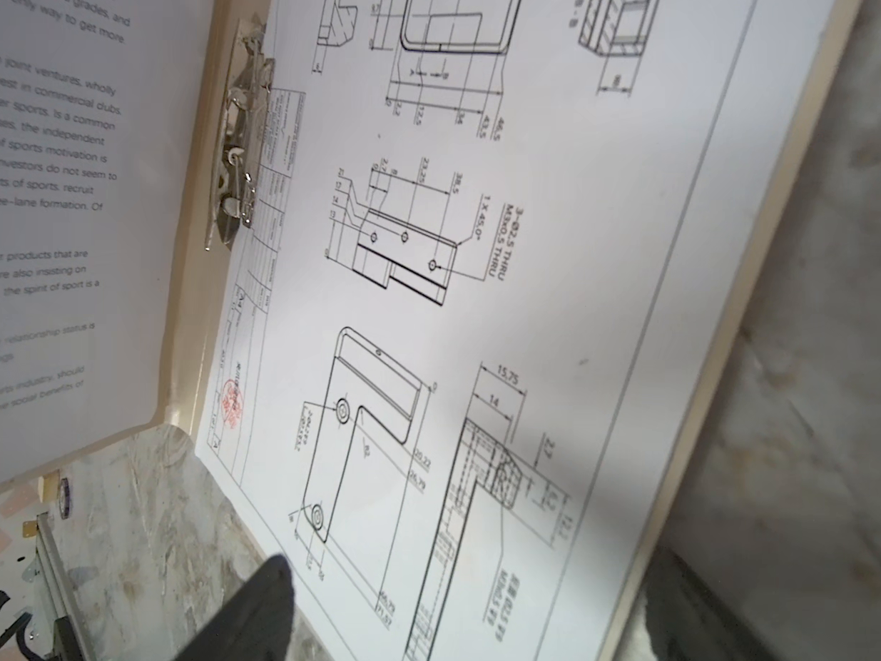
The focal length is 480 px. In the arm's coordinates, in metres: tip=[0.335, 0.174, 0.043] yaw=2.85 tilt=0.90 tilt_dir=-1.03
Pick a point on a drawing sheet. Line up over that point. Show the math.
Drawing sheet: pixel (546, 51)
Going straight down, the gripper lands at: (540, 541)
Gap right in the picture: about 0.009 m
Gap up in the picture: about 0.107 m
Picture right, in the arm's axes = (cos(yaw), sin(yaw)) = (cos(2.85), sin(2.85)) = (-0.958, 0.287)
Picture up, in the arm's axes = (-sin(yaw), cos(yaw)) = (-0.287, -0.958)
Move = gap right * picture right + gap up * picture up = 0.009 * (-0.958, 0.287) + 0.107 * (-0.287, -0.958) = (-0.039, -0.100) m
Goal = tip + move = (0.335, 0.174) + (-0.039, -0.100) = (0.296, 0.074) m
Distance to move = sqrt((-0.039)^2 + (-0.100)^2) = 0.107 m
Already lined up (within 0.02 m)? 0.107 >= 0.02, so no
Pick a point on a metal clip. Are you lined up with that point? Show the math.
Metal clip: pixel (251, 66)
Going straight down, the gripper lands at: (540, 541)
Gap right in the picture: about -0.142 m
Gap up in the picture: about 0.160 m
Picture right, in the arm's axes = (cos(yaw), sin(yaw)) = (cos(2.85), sin(2.85)) = (-0.958, 0.287)
Picture up, in the arm's axes = (-sin(yaw), cos(yaw)) = (-0.287, -0.958)
Move = gap right * picture right + gap up * picture up = -0.142 * (-0.958, 0.287) + 0.160 * (-0.287, -0.958) = (0.090, -0.194) m
Goal = tip + move = (0.335, 0.174) + (0.090, -0.194) = (0.425, -0.020) m
Distance to move = sqrt(0.090^2 + (-0.194)^2) = 0.214 m
Lined up (within 0.02 m)? 0.214 >= 0.02, so no
